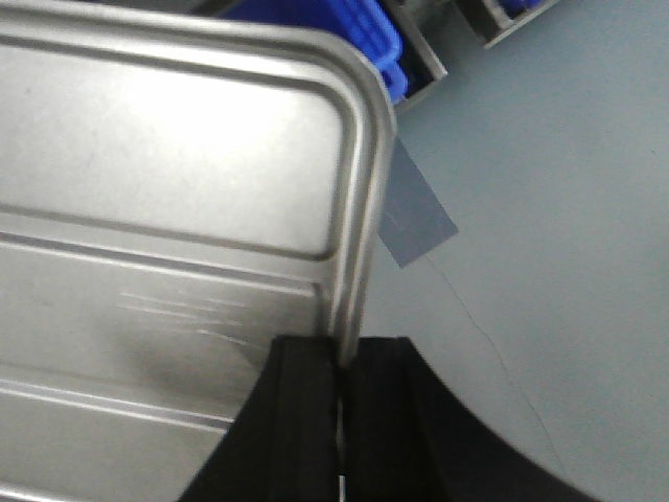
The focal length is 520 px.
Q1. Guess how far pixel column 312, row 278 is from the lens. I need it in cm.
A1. 11.3

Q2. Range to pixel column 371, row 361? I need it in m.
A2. 0.095

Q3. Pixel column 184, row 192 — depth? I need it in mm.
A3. 113

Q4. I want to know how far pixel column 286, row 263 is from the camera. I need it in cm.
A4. 11.3

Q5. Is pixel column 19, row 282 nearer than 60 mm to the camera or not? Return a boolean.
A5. False

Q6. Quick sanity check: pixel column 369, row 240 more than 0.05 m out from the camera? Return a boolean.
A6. True

